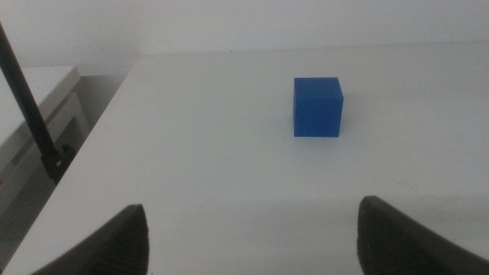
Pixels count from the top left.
Q: Quick one: in the hand's frame, is the dark rod at <11, 68> up or down from the tool line, and how far? [centimetres]
A: 0.8 centimeters up.
Q: What is the depth value of the dark rod at <11, 68>?
a. 37.9 centimeters
b. 156.4 centimeters
c. 317.8 centimeters
d. 77.0 centimeters
A: a
Q: is it lined up with the blue cube at <318, 95> within 5 centimeters or not
a. Yes
b. No
A: b
Q: The blue cube at <318, 95> — how far ahead of the fingertips along the approach axis?
a. 24.5 centimeters
b. 47.1 centimeters
c. 90.5 centimeters
d. 173.7 centimeters
A: a
Q: which way to nudge the arm for the dark rod at <11, 68>, left or right
a. right
b. left
A: b
